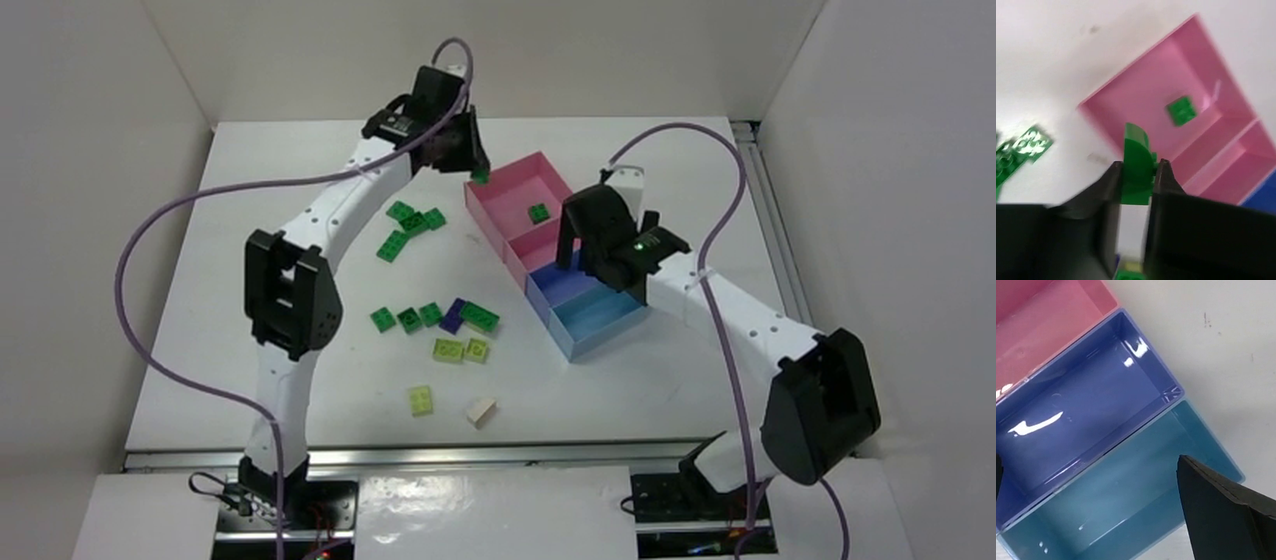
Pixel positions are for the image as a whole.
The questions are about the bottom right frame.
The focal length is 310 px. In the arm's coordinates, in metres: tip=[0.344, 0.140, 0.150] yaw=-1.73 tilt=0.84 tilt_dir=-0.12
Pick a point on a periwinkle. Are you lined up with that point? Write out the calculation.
Periwinkle: pixel (1069, 414)
Where the gripper would land if it went straight down: (1098, 444)
Error right in the picture ≈ -0.029 m
Error up in the picture ≈ 0.024 m
Picture right, in the arm's axes = (cos(yaw), sin(yaw)) = (cos(-1.73), sin(-1.73)) = (-0.159, -0.987)
Picture up, in the arm's axes = (-sin(yaw), cos(yaw)) = (0.987, -0.159)
Move = error right × picture right + error up × picture up = -0.029 × (-0.159, -0.987) + 0.024 × (0.987, -0.159) = (0.028, 0.025) m
Target = tip + move = (0.344, 0.140) + (0.028, 0.025) = (0.372, 0.165) m
Length of the move = √(0.028² + 0.025²) = 0.038 m
Lined up (within 0.02 m)? 0.038 ≥ 0.02, so no
